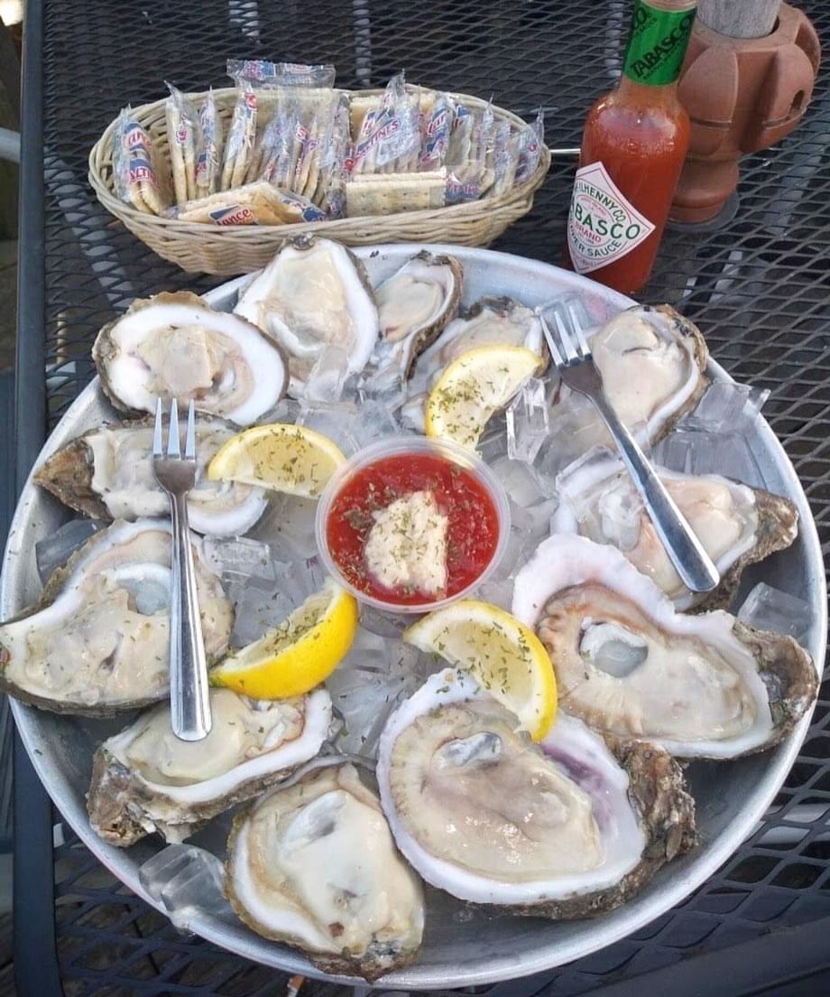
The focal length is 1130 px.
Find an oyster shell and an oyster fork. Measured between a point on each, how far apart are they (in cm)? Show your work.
Oyster shell: pixel (524, 805), depth ≈ 40.6 cm
Oyster fork: pixel (182, 581), depth ≈ 43.0 cm
Gap across the image ≈ 15.0 cm
Depth gap = 43.0 − 40.6 = 2.4 cm
Straight-line distance = √(gap across the image² + depth gap²) = √(15.0² + 2.4²) = 15.2 cm
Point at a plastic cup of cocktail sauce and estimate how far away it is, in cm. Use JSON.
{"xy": [402, 451], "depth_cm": 47.7}
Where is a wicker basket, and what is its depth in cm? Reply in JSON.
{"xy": [268, 239], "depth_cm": 53.4}
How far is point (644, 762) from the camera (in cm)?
40.2
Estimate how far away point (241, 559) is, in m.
0.450
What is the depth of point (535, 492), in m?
0.484
